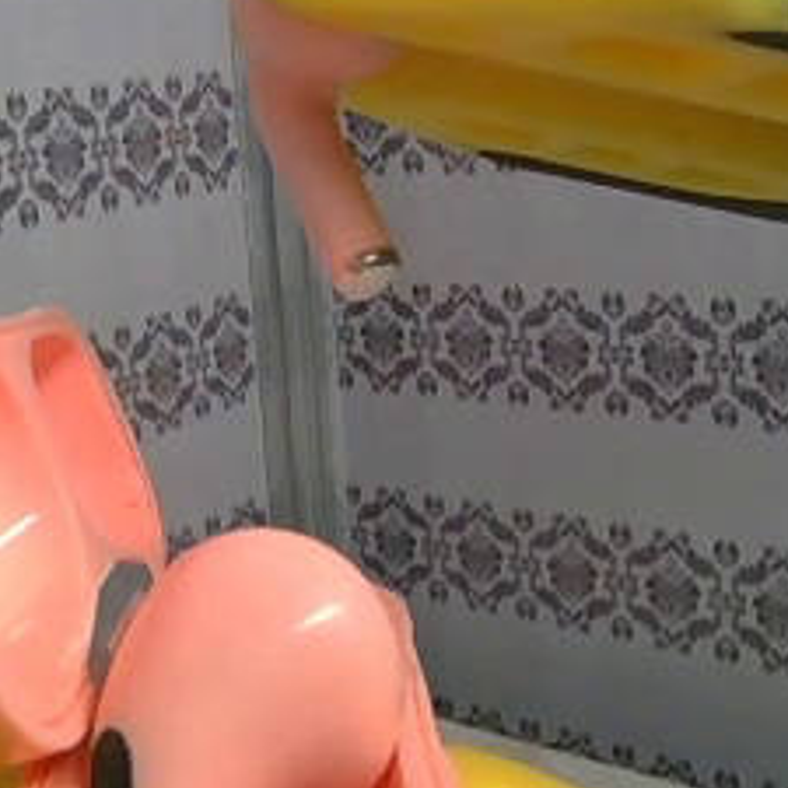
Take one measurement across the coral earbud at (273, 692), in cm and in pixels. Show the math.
Physical size ~ 1.4 cm
Endpoints: (111, 675), (403, 707)
Size in pixels = sqrt((403 - 111)**2 + (707 - 675)**2) = 294 px
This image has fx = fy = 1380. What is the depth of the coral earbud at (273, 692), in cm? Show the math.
Distance = focal length * physical size / size in pixels = 1380 * 1.4 / 294 = 6.6 cm
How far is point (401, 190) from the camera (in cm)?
81.3
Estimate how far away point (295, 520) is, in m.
0.878
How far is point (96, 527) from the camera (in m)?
0.085
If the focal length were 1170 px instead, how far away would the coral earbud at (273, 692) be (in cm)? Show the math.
Distance = focal length * physical size / size in pixels = 1170 * 1.4 / 294 = 5.6 cm
